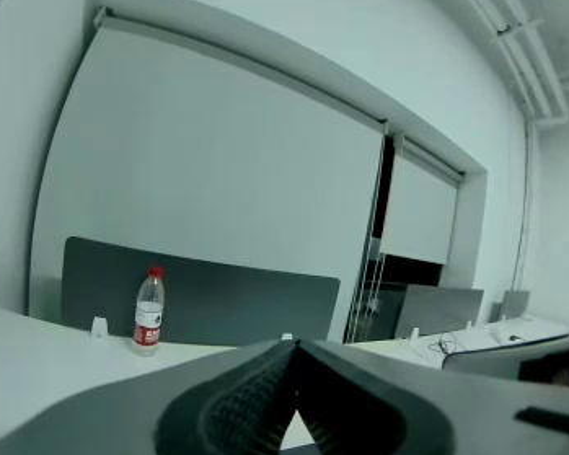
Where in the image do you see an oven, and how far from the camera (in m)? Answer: not visible
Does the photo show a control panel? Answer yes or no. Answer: no
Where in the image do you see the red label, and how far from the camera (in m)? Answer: <147, 335>, 0.53 m
